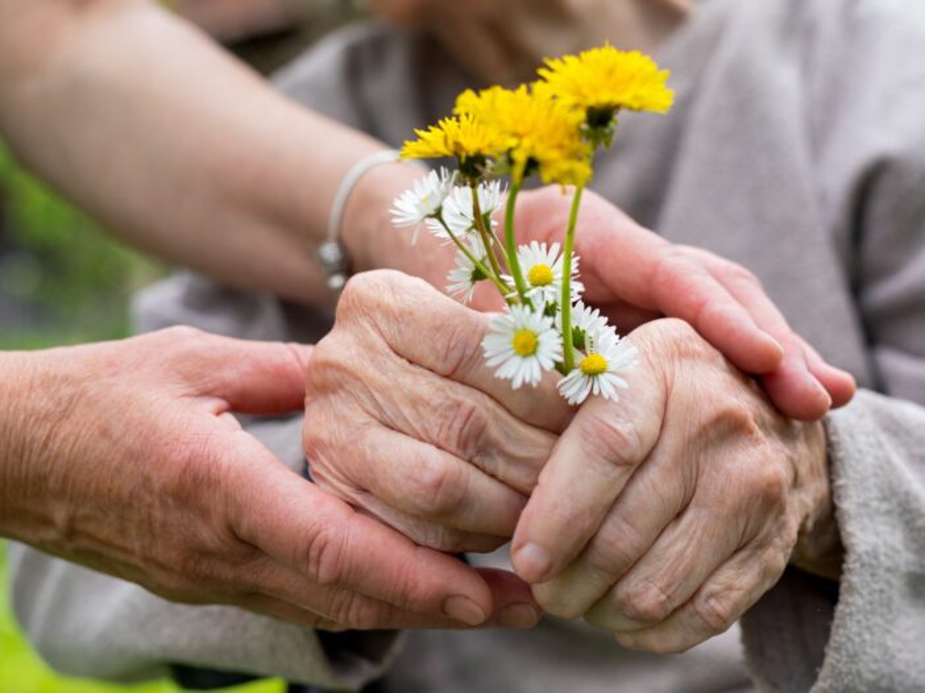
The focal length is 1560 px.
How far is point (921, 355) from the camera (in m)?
0.665
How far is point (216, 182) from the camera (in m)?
0.721
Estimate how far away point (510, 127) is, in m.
0.420
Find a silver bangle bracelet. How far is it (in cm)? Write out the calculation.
Pixel: (332, 241)
Opposite edges: (328, 287), (369, 154)
Apparent span = sqrt((369 - 328)^2 + (287 - 154)^2) = 139 px
Physical span ≈ 6.0 cm
Depth = focal length * physical span / apparent span = 1560 * 6.0 / 139 = 67.3 cm
